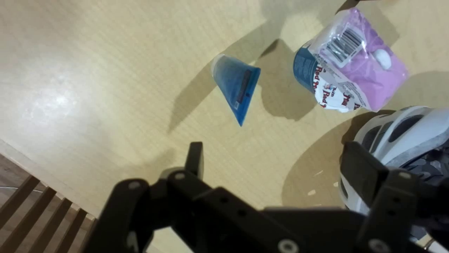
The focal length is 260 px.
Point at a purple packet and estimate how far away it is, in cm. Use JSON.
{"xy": [366, 69], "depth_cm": 27.1}
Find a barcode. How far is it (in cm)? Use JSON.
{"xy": [343, 46], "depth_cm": 26.9}
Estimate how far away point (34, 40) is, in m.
0.301
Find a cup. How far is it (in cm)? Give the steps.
Location: (304, 66)
Opposite edges: (296, 52), (343, 112)
Apparent span = sqrt((343 - 296)^2 + (112 - 52)^2) = 76 px
Actual span: about 10.7 cm
Depth = focal length * actual span / apparent span = 260 * 10.7 / 76 = 36.6 cm
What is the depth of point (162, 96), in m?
0.356
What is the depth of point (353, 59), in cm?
27.1
